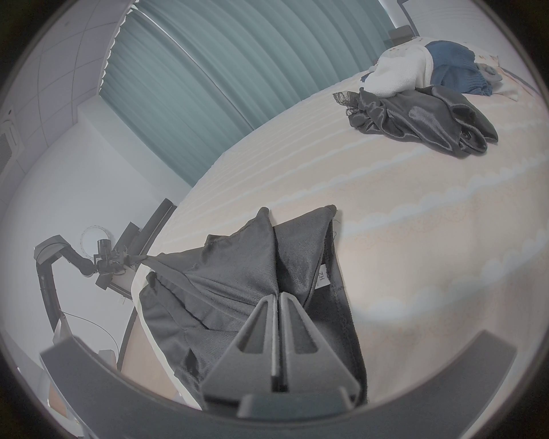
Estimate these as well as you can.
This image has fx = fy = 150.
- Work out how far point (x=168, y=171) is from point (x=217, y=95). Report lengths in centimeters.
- Looks like 153.3 centimeters.
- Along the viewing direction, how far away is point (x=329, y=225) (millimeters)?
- Roughly 140 millimeters.
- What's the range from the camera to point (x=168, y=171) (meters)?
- I'd estimate 2.089 meters.
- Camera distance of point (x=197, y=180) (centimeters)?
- 227.2 centimeters.
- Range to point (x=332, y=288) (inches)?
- Depth: 4.2 inches.
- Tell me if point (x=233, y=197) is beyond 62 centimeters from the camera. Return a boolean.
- false
